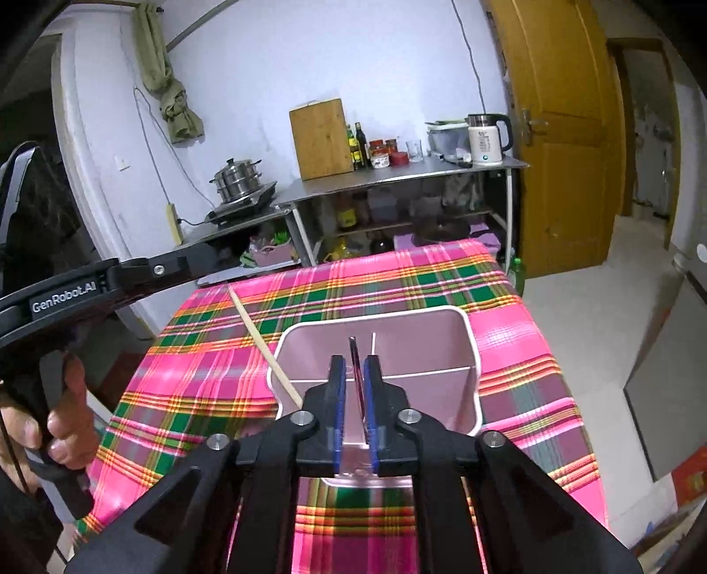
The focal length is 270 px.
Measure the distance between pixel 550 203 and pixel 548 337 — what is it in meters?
0.710

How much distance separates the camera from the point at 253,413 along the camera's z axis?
0.328m

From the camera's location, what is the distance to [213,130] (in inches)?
52.06

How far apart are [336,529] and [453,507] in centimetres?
23.1

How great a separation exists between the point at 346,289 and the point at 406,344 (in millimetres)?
297

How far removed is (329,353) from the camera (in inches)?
9.60

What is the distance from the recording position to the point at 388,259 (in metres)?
0.571

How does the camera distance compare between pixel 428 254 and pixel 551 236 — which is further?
pixel 551 236

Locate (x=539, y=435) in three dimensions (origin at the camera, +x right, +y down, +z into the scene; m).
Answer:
(0.194, 0.144, 0.204)

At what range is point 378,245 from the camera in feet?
5.365

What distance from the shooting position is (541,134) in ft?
2.968

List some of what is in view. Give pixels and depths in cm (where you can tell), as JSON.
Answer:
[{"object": "pink plastic utensil holder", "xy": [469, 336], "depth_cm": 17.6}, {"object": "thin dark utensil", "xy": [355, 362]}]

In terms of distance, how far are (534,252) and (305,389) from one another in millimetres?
1562

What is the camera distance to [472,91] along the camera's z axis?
1111 millimetres

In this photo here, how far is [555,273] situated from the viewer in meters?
1.364

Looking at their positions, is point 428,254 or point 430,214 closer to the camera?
point 428,254

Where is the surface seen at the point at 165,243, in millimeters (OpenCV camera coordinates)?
(-1020, -289, 1211)

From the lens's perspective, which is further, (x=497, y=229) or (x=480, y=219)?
(x=480, y=219)
